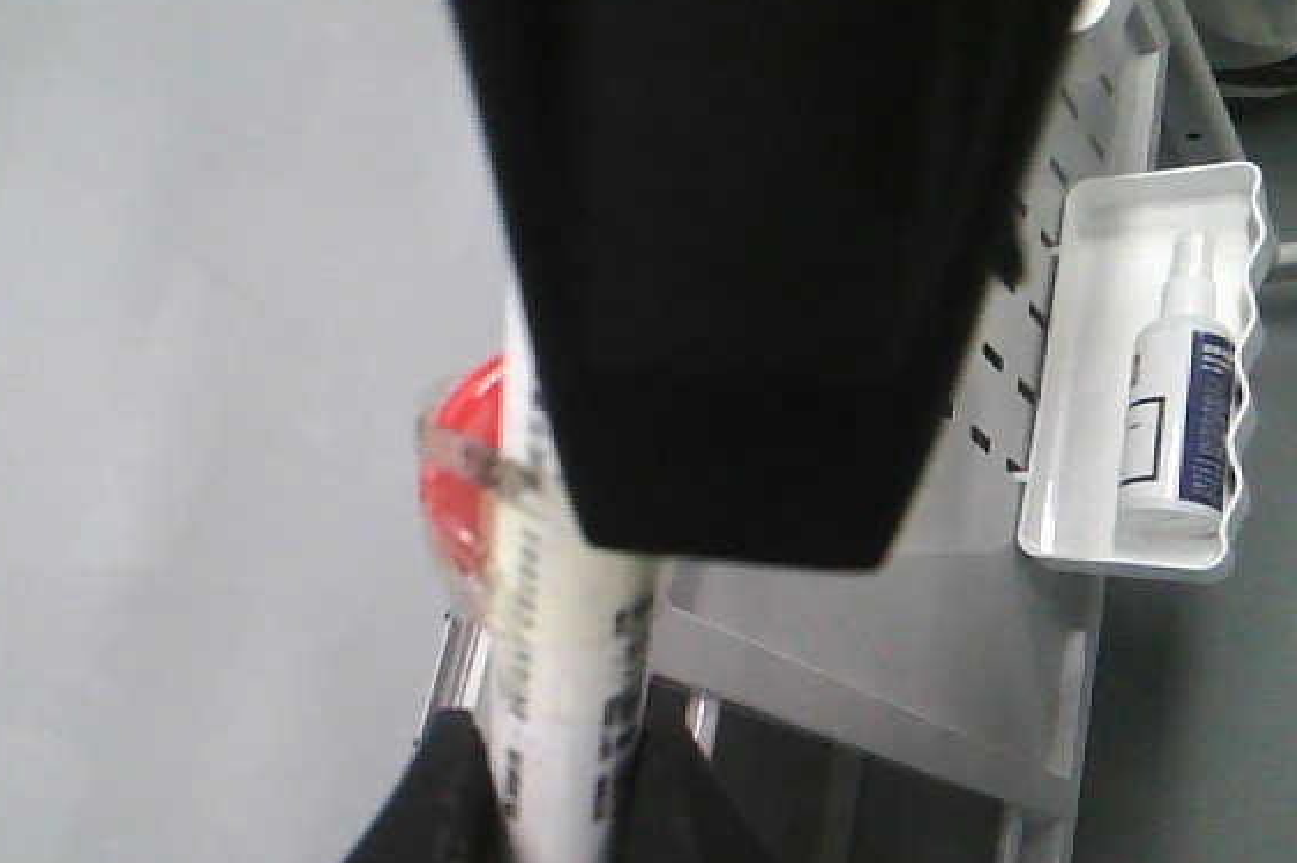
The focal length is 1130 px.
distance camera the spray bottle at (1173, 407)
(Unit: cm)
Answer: About 48.6 cm.
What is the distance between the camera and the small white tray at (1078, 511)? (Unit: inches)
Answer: Somewhere near 20.3 in.
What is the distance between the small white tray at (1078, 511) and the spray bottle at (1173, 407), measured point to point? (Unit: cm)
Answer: Around 6.0 cm.
